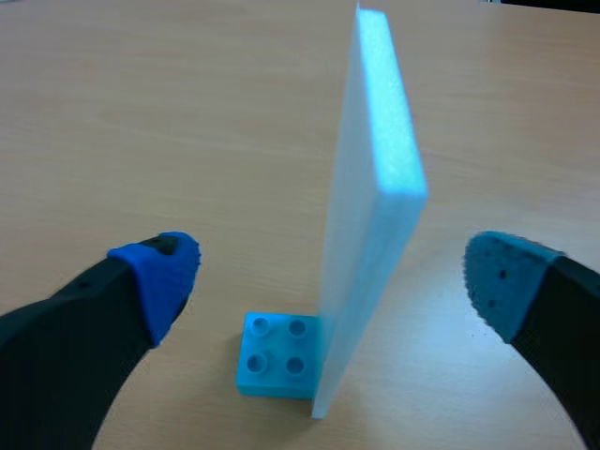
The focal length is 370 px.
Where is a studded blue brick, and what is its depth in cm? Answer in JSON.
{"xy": [275, 354], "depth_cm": 15.4}
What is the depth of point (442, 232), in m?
0.213
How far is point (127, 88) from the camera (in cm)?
27.3
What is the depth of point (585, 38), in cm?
34.0
